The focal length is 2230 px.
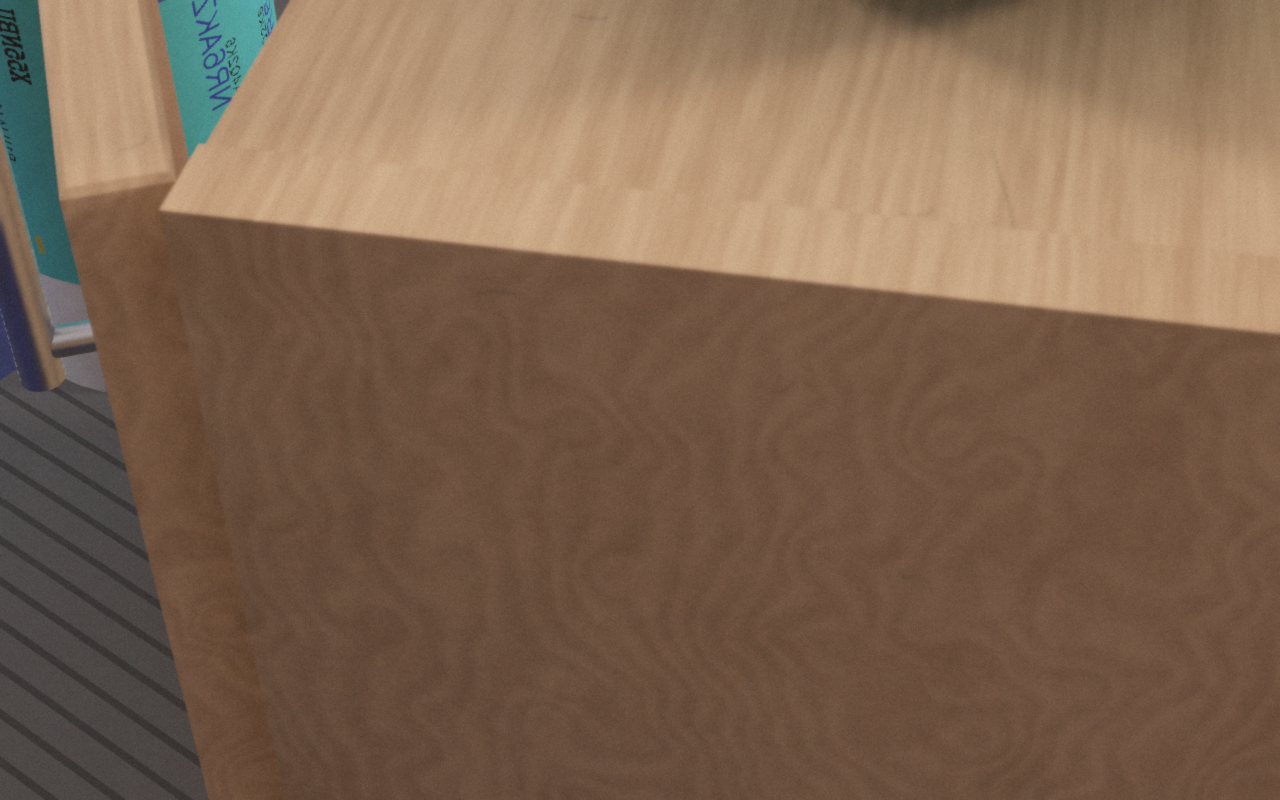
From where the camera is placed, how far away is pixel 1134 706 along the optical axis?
0.940ft

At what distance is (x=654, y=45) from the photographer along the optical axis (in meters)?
0.29

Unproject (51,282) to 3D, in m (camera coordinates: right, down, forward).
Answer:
(-0.163, -0.033, 0.620)

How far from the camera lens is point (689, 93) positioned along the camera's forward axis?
0.28 meters

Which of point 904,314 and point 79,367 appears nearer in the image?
point 904,314

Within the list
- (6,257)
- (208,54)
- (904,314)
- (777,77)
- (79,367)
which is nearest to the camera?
(904,314)

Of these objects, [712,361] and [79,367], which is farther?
[79,367]

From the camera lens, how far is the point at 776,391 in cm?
26.3

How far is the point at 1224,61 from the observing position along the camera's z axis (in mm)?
282

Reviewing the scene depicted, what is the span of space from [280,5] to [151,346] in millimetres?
2075

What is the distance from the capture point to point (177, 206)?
264 millimetres

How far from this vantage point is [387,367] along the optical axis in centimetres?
27.3

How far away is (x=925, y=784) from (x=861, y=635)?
30 millimetres

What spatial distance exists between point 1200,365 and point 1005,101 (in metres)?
0.05

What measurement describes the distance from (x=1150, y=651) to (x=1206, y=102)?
0.07 m

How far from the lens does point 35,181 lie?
59.4 cm

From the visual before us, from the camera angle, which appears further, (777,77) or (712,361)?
(777,77)

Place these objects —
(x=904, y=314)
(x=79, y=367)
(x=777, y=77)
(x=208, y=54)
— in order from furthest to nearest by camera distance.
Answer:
(x=79, y=367)
(x=208, y=54)
(x=777, y=77)
(x=904, y=314)

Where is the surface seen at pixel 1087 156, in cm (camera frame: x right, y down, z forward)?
(5.4, -2.9, 26.8)

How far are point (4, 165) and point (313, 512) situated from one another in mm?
235

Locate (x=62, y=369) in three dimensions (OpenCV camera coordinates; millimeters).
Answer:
(-139, -7, 539)

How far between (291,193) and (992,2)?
0.10 m

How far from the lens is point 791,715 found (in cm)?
30.2
